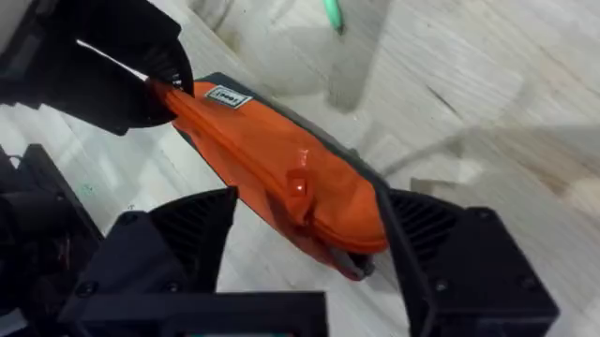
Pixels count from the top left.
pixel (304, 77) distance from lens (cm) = 30.7
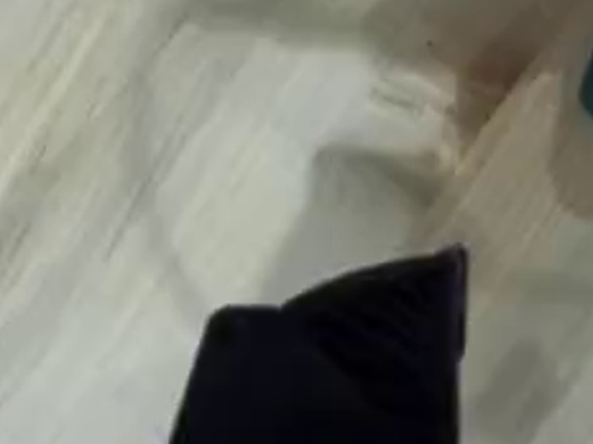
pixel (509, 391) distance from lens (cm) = 37.4
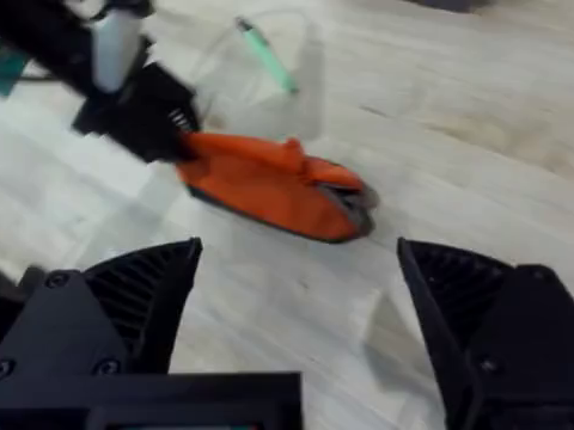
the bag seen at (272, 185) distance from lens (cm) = 45.2
